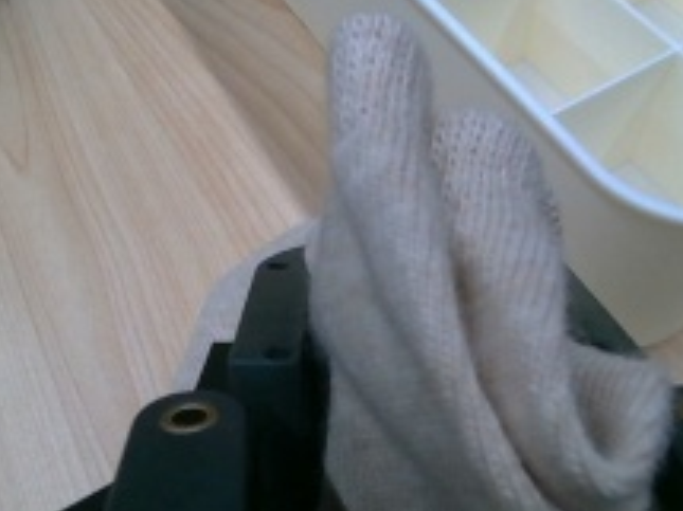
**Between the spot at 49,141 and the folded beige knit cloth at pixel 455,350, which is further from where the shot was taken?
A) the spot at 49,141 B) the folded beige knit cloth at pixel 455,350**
A)

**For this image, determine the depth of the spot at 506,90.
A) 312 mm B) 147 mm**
B)

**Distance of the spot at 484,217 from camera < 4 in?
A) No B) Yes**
B)

